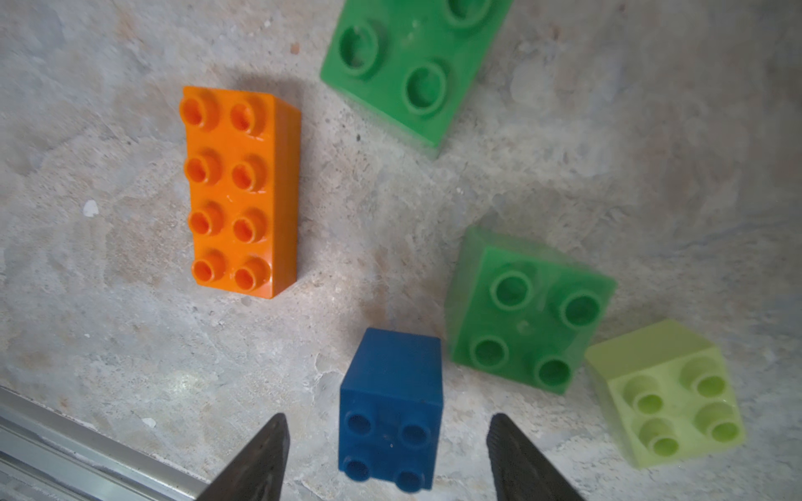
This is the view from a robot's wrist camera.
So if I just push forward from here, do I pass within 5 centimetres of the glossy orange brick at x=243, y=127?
No.
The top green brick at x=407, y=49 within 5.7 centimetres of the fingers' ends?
No.
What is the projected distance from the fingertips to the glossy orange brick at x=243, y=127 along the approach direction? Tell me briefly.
3.3 centimetres or so.
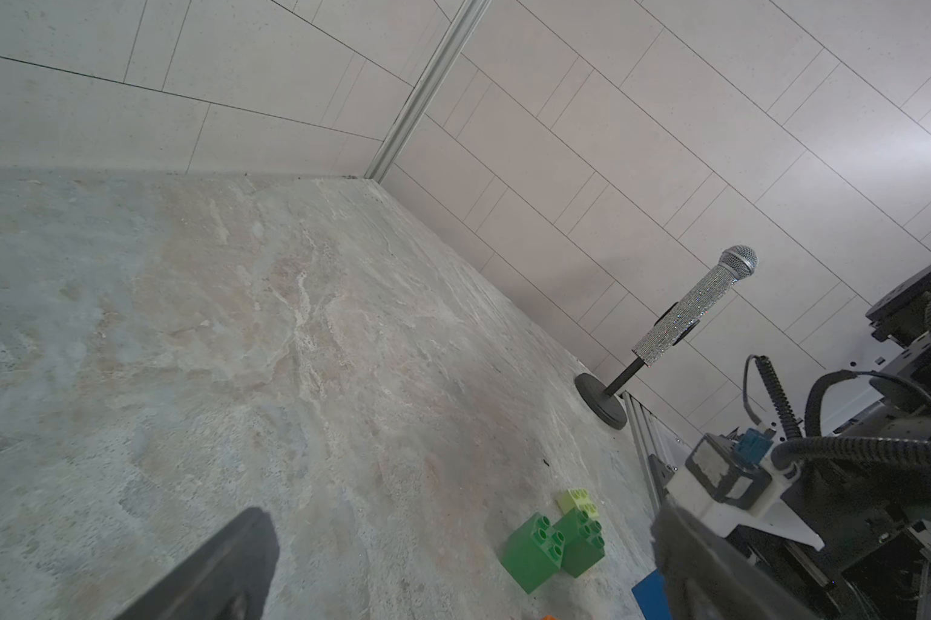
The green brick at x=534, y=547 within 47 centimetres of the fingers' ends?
Yes.
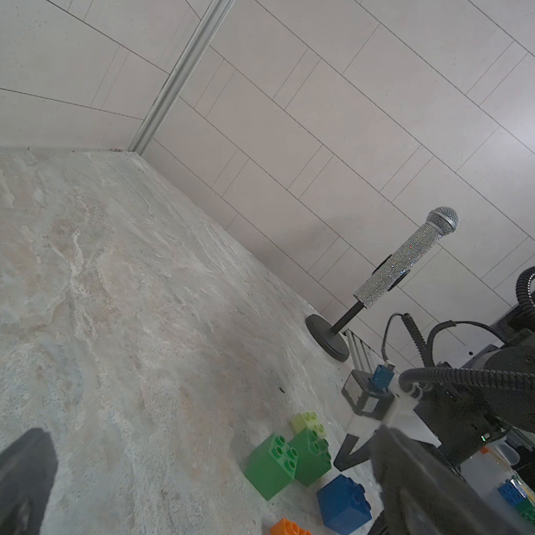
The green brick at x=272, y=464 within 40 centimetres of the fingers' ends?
Yes.
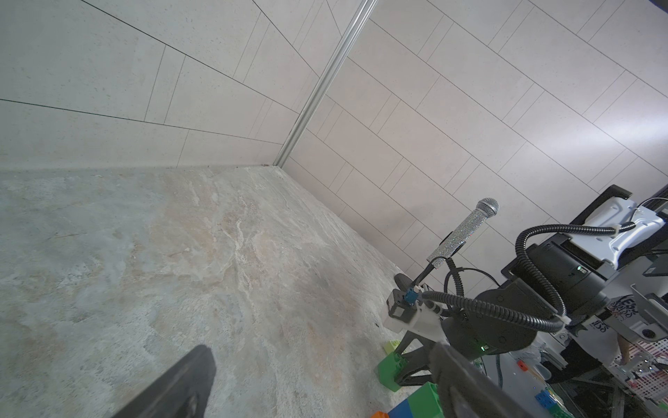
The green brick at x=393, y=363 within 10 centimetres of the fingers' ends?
No.
